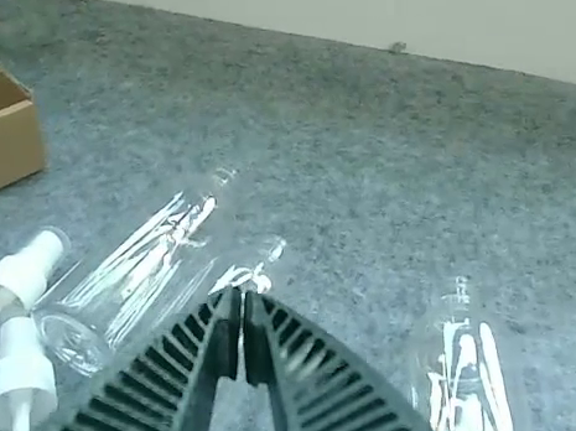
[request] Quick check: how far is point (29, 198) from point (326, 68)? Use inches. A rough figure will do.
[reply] About 9 inches apart.
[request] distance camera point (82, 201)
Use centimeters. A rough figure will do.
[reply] About 28 centimeters from the camera.
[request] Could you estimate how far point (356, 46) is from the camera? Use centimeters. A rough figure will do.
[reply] Estimated at 43 centimeters.
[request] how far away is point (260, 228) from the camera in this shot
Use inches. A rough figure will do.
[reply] I'd say 11 inches.
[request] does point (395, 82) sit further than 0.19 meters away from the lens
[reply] yes
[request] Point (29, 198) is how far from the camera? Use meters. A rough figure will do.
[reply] 0.28 meters from the camera.
